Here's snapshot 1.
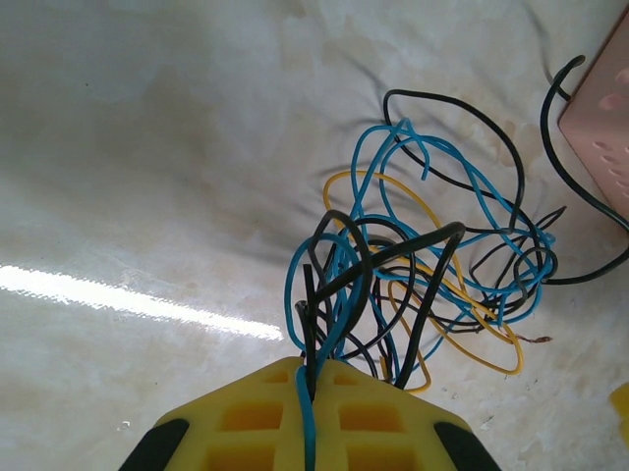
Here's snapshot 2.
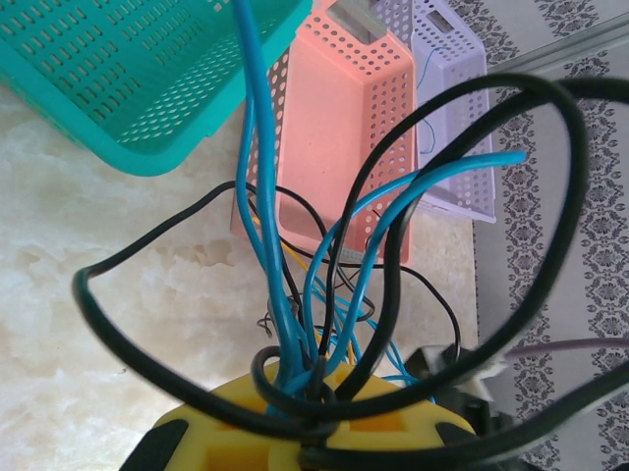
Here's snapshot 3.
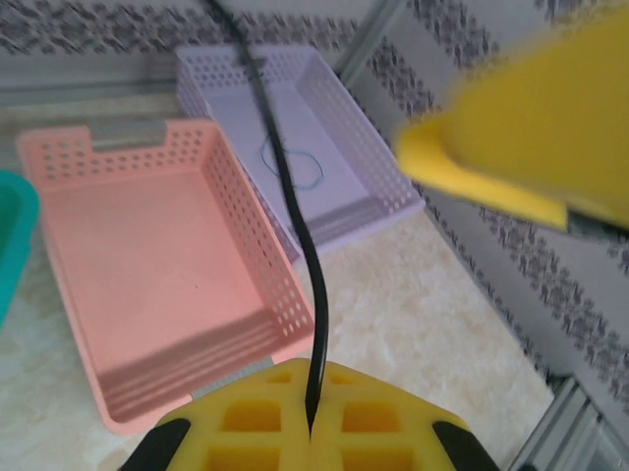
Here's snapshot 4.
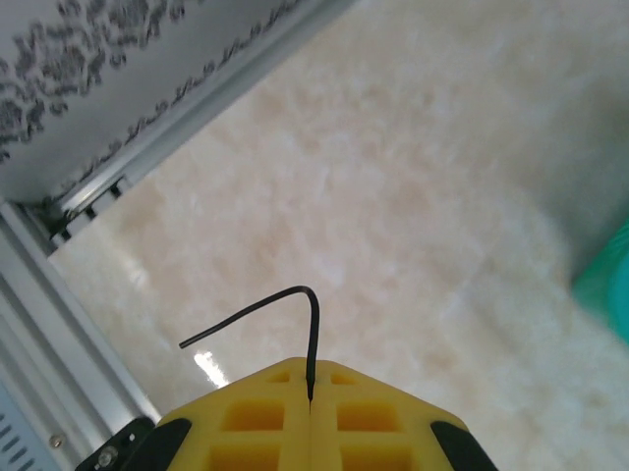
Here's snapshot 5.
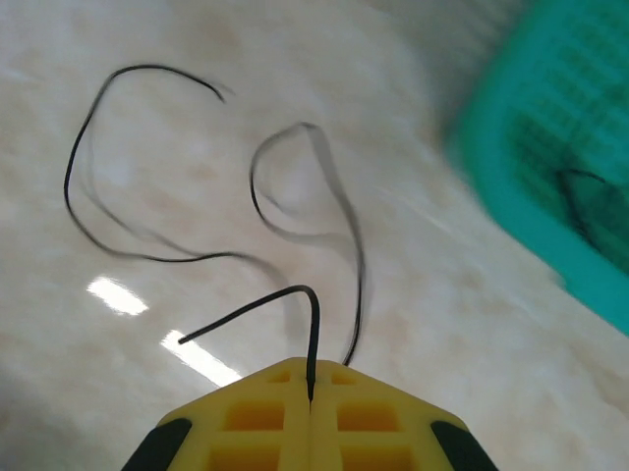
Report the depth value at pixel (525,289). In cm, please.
24.6
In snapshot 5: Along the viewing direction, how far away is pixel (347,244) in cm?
22.6
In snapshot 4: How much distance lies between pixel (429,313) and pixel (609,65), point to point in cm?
25.4
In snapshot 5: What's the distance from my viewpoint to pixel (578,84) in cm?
22.6
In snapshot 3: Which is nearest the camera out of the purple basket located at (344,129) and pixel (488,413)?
pixel (488,413)
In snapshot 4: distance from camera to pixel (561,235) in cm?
30.0
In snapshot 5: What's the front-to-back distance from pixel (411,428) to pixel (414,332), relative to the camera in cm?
17.7
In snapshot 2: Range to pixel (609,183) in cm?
69.3
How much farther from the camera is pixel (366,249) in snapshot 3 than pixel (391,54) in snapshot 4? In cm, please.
27.0
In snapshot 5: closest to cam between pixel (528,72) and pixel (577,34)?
pixel (528,72)
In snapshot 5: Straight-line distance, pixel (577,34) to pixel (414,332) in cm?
19.9
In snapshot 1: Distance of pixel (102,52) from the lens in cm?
11.1
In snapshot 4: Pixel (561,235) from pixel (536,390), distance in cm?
12.0
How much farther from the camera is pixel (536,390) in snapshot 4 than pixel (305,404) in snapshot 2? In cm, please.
22.0
